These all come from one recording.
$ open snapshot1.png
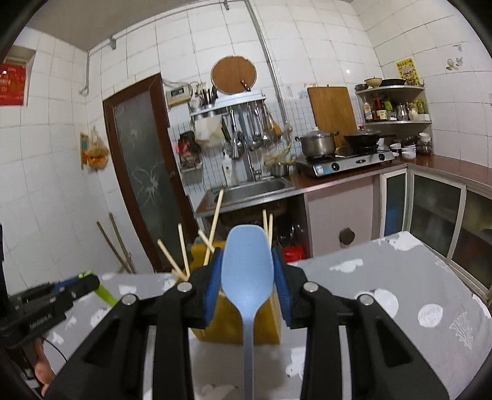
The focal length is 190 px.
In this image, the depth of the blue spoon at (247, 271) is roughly 0.10 metres.
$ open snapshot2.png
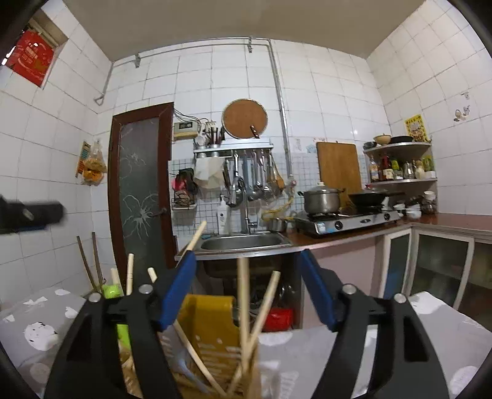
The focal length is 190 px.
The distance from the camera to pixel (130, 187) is 1.39 metres.
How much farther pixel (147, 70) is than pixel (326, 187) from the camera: 0.26 metres.
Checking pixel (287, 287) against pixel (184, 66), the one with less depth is pixel (287, 287).
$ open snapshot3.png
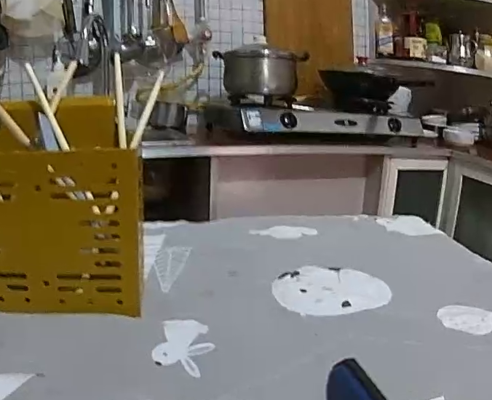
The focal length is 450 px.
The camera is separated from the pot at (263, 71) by 1.36 metres.
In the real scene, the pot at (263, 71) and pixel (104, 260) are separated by 1.14 metres, point to point.
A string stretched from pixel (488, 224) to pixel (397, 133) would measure 0.44 metres.
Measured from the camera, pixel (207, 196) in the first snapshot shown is 1.32 metres away.
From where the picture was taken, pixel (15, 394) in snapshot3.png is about 0.22 metres away.
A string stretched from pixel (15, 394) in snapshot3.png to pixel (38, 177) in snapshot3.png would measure 0.15 metres.
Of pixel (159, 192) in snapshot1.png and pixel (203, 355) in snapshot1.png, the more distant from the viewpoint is pixel (159, 192) in snapshot1.png.
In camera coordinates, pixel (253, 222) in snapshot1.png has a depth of 1.12 metres.
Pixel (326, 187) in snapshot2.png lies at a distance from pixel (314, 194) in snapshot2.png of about 0.09 metres.
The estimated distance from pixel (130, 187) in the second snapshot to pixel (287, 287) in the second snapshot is 1.43 metres.
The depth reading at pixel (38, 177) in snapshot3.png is 0.29 metres.
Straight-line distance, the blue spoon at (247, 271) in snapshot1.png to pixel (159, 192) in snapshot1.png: 1.64 metres.
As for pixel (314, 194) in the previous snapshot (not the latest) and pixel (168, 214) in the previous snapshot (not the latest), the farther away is pixel (168, 214) in the previous snapshot (not the latest).
